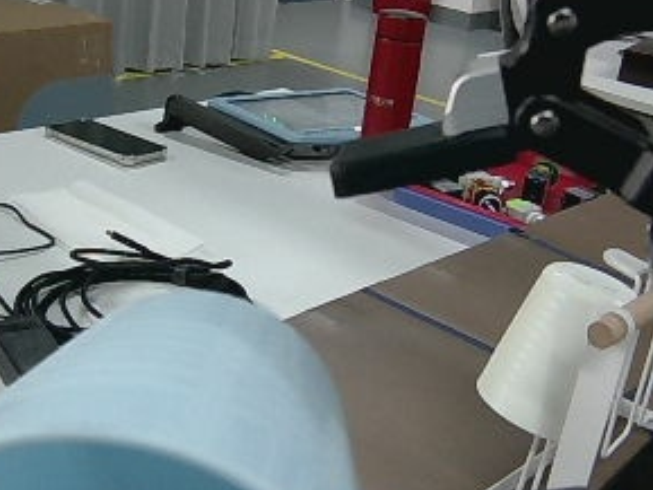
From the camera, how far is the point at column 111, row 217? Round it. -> Its depth is about 116 centimetres.
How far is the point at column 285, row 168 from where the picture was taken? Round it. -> Maybe 141 centimetres.
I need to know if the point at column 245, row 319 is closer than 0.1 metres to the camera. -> no
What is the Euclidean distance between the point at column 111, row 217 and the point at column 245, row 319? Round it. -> I get 99 centimetres.
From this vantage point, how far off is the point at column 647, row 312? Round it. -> The camera is 51 centimetres from the point at column 647, row 312.
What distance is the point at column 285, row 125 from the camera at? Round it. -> 148 centimetres, roughly.
